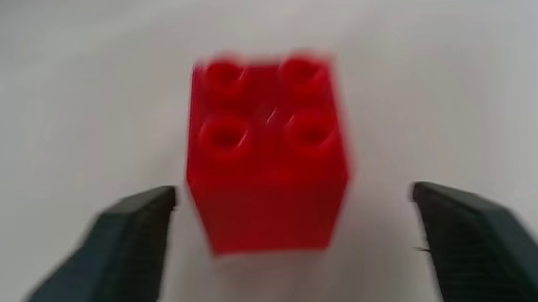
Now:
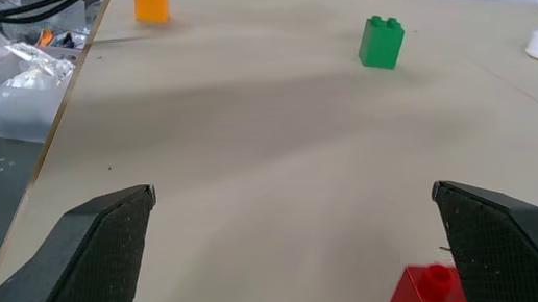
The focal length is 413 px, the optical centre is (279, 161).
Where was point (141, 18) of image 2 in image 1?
out of view
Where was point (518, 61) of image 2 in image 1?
out of view
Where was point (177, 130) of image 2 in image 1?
out of view
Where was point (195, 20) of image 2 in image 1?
out of view
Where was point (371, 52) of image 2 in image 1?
out of view
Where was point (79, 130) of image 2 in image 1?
out of view
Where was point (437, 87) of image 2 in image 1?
out of view
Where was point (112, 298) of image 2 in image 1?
on the gripper
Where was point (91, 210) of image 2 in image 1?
on the gripper
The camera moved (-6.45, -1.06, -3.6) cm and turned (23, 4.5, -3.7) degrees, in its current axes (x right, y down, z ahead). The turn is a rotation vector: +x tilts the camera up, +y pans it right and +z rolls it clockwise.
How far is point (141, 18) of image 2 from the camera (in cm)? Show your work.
In image 1: out of view, so can't triangulate
Estimated depth ≈ 43.6 cm
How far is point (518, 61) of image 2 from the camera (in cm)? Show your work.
In image 1: out of view, so can't triangulate
Estimated depth ≈ 48.8 cm
